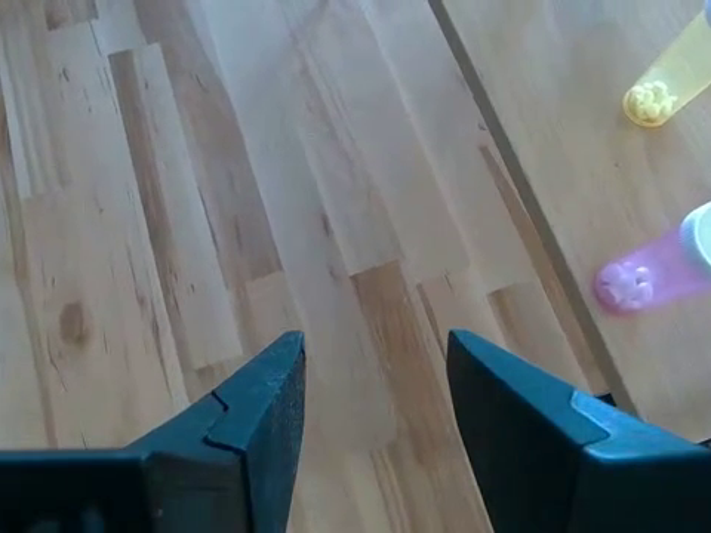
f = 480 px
From where the picture was taken, the surface at (636, 49) is about 0.247 metres away.
From where the picture was taken, the surface at (307, 191) is about 0.371 metres away.
From where the picture was taken, the surface at (5, 313) is about 0.328 metres away.
The camera sees the surface at (667, 286) at a depth of 0.175 metres.
Between the surface at (522, 28) and the surface at (325, 113), the more distant from the lens is the surface at (325, 113).
From the viewpoint of this photo, the surface at (482, 52) is 0.238 metres away.
The estimated distance from the surface at (667, 286) to the surface at (307, 191) is 0.255 metres.
